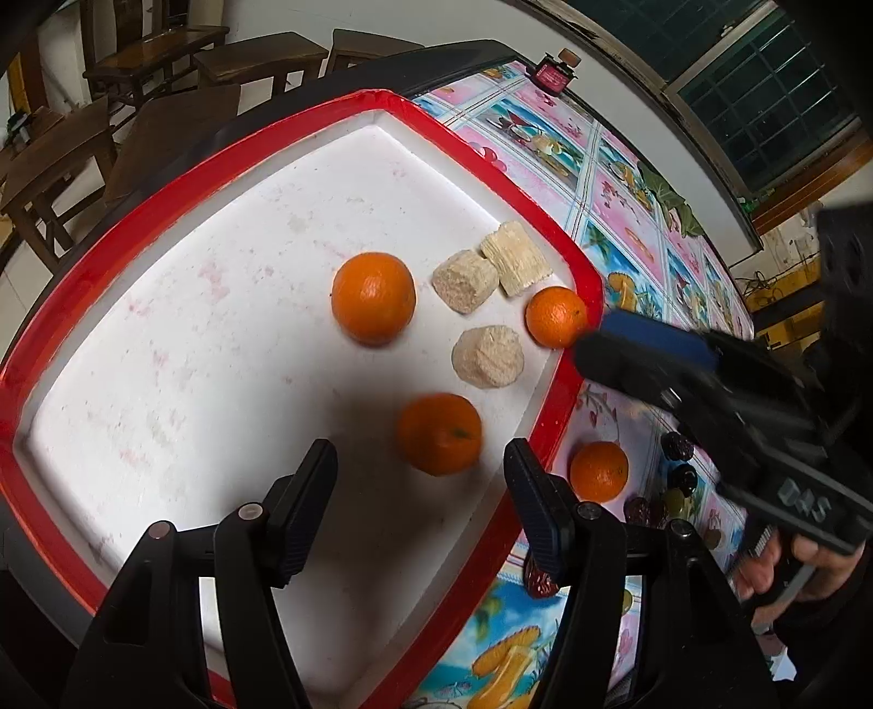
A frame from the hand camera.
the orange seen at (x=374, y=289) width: 3 cm
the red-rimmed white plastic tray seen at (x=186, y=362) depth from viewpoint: 11 cm
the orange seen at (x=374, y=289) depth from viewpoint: 12 cm
